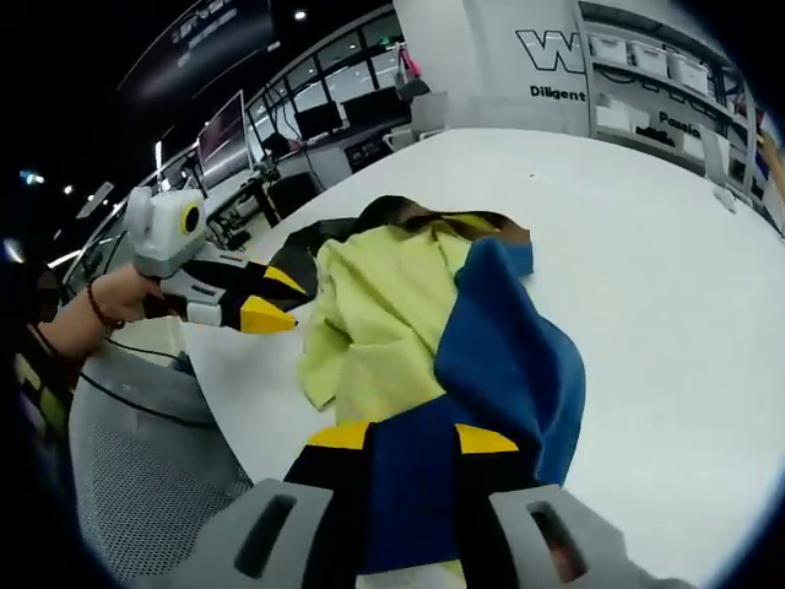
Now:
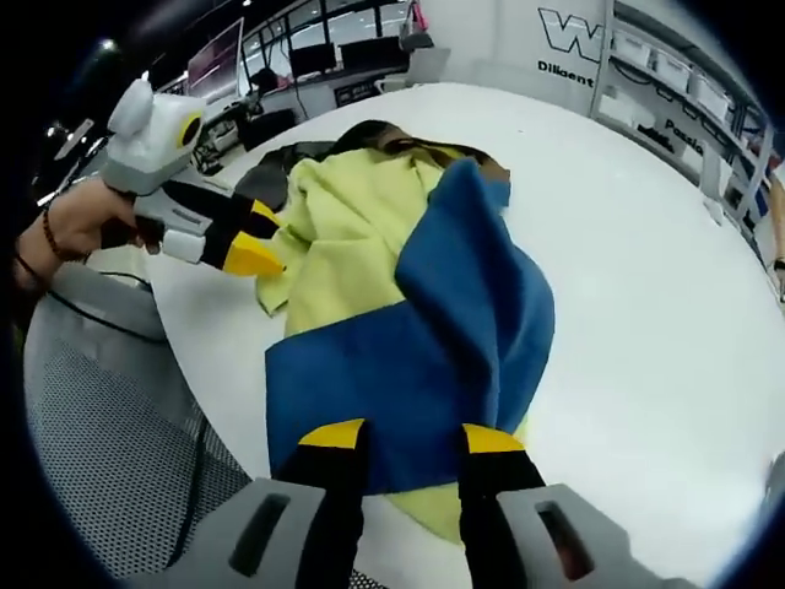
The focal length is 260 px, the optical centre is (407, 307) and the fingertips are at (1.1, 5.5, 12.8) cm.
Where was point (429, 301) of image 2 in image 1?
[469, 392]
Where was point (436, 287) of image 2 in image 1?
[473, 378]
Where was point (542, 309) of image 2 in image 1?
[577, 386]
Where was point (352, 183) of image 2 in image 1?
[379, 266]
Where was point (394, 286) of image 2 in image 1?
[434, 381]
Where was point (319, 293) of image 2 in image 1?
[365, 395]
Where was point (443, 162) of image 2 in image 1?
[463, 232]
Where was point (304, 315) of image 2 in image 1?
[350, 414]
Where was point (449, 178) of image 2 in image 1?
[474, 260]
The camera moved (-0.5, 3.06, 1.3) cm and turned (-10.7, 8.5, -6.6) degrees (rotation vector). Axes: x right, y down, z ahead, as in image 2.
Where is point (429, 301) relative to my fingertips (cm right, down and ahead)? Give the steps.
Same point in image 1: (469, 392)
Lens distortion: too large to triangulate
Estimated depth ≈ 13.9 cm
Right of the camera = (x - centre x) × depth / focal length = (429 - 407) × 13.9 / 260 = 1.2 cm
Down from the camera = (y - centre y) × depth / focal length = (301 - 307) × 13.9 / 260 = -0.3 cm
From the fingertips = (right, down, depth) - fingertips = (1.2, -0.3, 13.9) - (1.1, 5.5, 12.8) = (0.1, -5.8, 1.1) cm
Between the fingers? no
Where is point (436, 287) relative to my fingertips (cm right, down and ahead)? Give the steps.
Same point in image 1: (473, 378)
Lens distortion: too large to triangulate
Estimated depth ≈ 14.2 cm
Right of the camera = (x - centre x) × depth / focal length = (436 - 407) × 14.2 / 260 = 1.6 cm
Down from the camera = (y - centre y) × depth / focal length = (287 - 307) × 14.2 / 260 = -1.1 cm
From the fingertips = (right, down, depth) - fingertips = (1.6, -1.1, 14.2) - (1.1, 5.5, 12.8) = (0.5, -6.6, 1.4) cm
Between the fingers? no
